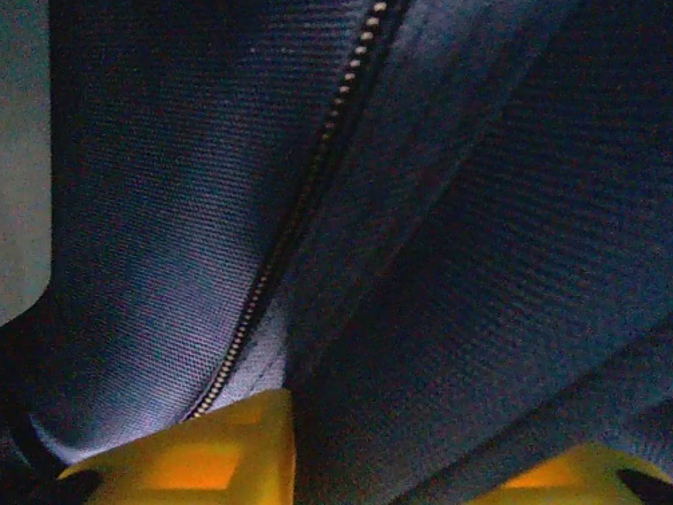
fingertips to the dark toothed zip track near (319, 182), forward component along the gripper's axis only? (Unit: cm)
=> Still 0.6 centimeters.
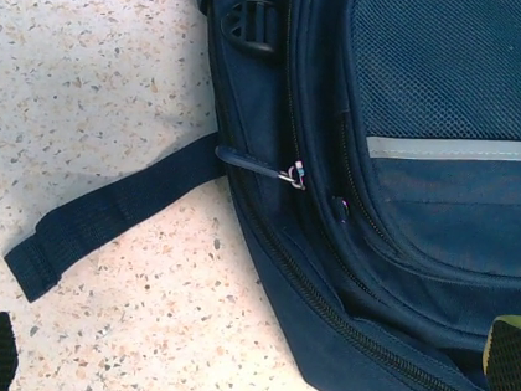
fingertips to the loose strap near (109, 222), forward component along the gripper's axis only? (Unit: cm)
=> Still 12.0 centimeters.
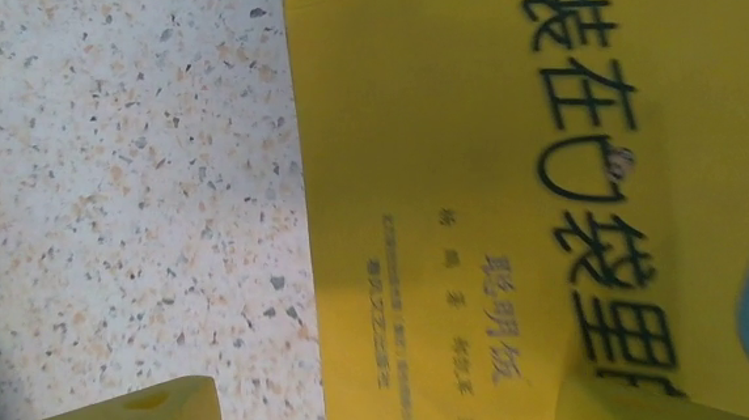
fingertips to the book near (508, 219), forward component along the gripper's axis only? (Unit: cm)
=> Still 2.1 centimeters.
